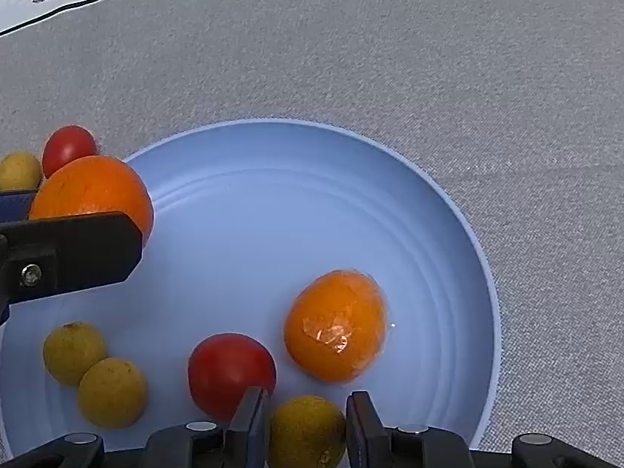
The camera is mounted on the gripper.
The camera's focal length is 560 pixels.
the red tomato at 225,363 vs the blue plate, which is further away
blue plate
What's the 3D distance the small yellow-green fruit at 114,390 to the blue plate at 258,206? [millimetres] Number only.
102
What's the camera's distance to the small yellow-green fruit at 114,390? [millimetres] Number only.
197
Could a parallel gripper set to 20 mm close around the orange at 336,326? (yes/no)
no
depth of the orange at 336,326
[millimetres] Number only.
188
